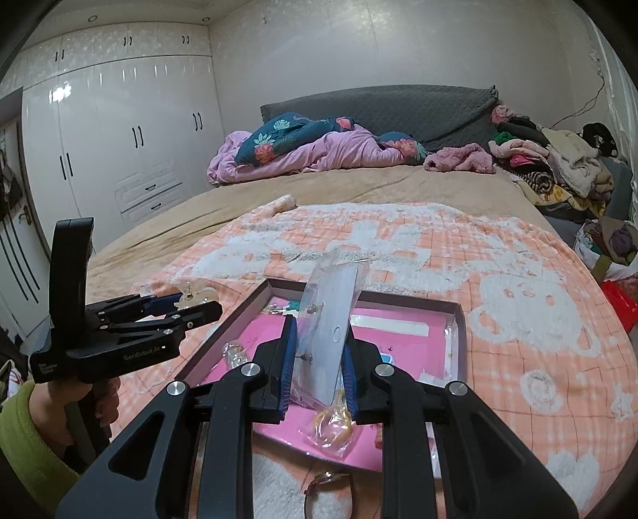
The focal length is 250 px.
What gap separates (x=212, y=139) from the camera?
2.444m

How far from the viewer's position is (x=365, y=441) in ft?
0.617

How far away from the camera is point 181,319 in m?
0.162

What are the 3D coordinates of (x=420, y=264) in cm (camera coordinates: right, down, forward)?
(19.8, 0.4, 43.9)

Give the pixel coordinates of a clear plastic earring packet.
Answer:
[327,331]

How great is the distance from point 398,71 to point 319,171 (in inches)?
49.55

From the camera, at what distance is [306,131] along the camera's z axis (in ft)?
4.701

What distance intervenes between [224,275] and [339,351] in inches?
17.56

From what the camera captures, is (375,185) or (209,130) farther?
(209,130)

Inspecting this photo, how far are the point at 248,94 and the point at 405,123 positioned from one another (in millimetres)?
1755

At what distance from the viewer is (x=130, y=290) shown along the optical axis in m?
0.498

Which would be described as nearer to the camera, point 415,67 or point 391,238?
point 391,238

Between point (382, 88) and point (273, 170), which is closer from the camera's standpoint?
point (273, 170)

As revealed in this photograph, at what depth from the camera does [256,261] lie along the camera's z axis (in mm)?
531

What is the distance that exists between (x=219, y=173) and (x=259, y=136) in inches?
15.83

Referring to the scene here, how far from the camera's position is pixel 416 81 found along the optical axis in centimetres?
150.5

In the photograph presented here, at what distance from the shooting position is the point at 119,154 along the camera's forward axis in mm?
1491

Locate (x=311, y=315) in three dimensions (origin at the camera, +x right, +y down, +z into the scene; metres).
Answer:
(-0.003, 0.029, 0.132)
